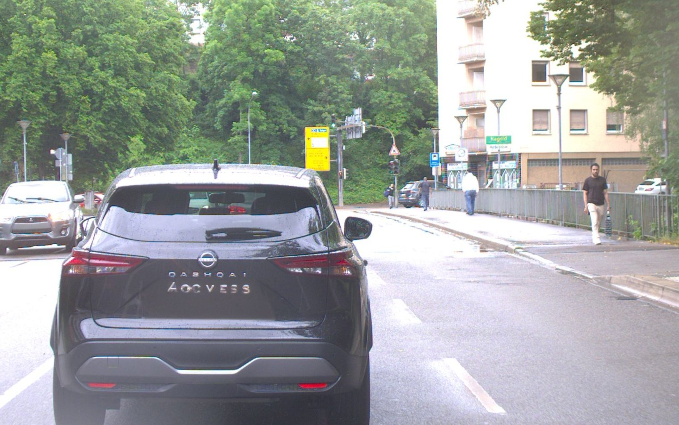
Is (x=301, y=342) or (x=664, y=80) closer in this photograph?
(x=301, y=342)

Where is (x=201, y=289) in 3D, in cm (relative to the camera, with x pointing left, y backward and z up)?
(71, -792, -40)

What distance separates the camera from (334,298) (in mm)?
8013

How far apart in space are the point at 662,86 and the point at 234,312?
99.4 ft

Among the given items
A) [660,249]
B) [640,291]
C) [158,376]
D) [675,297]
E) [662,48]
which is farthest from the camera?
[662,48]

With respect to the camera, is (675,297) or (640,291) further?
(640,291)

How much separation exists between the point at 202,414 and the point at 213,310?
536 millimetres

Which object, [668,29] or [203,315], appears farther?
[668,29]

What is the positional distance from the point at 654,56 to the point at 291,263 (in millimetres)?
30819

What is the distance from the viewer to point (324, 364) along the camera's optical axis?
312 inches

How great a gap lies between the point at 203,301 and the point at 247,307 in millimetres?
236

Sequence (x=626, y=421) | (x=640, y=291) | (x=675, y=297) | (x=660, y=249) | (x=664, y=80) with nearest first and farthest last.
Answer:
(x=626, y=421)
(x=675, y=297)
(x=640, y=291)
(x=660, y=249)
(x=664, y=80)

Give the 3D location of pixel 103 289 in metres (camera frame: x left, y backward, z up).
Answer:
(1.23, -7.93, -0.40)

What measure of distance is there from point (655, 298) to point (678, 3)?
14.2m

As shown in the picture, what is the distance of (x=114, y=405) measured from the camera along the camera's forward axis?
7.95 metres

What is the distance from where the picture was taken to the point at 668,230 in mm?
32095

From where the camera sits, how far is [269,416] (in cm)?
801

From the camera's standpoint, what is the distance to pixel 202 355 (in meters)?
7.98

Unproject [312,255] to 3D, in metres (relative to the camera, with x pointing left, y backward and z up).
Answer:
(0.14, -7.99, -0.22)

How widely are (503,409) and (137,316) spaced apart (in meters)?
3.30

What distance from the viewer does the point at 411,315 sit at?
1731cm

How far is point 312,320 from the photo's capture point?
8.02m

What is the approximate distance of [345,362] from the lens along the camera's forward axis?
8013 millimetres
